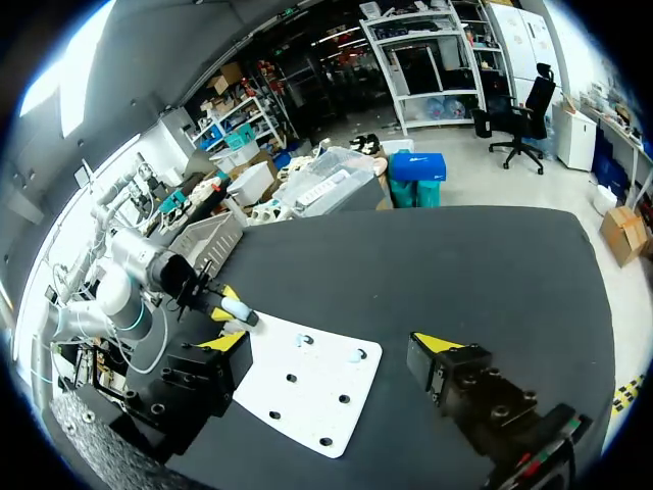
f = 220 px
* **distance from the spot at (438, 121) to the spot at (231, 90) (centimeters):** 337
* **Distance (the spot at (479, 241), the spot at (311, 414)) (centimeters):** 35
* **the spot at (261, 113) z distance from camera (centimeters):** 281
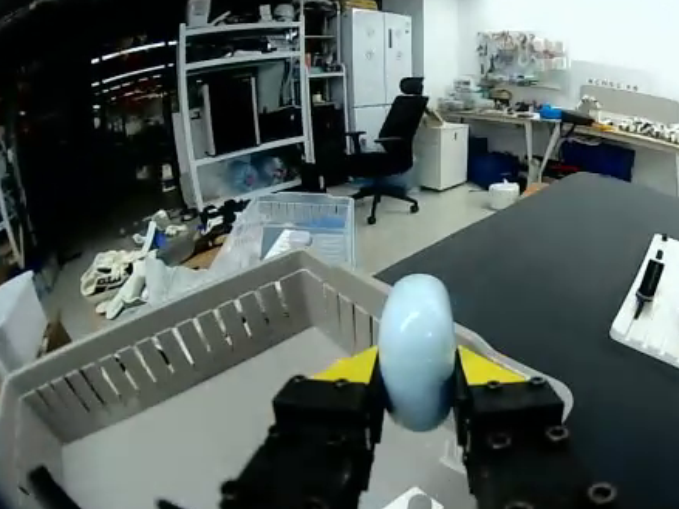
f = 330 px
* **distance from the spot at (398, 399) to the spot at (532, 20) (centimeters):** 387
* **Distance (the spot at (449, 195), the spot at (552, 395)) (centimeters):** 296
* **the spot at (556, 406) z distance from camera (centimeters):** 6
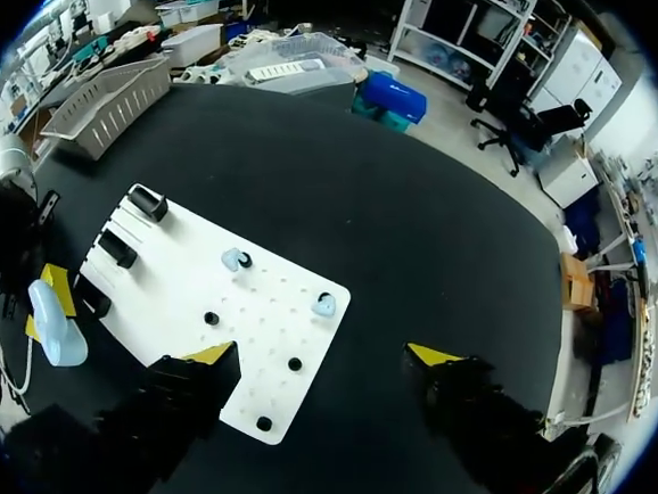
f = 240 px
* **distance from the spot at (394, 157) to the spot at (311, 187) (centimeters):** 13
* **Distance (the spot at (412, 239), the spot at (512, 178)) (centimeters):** 213
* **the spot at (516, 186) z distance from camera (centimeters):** 157
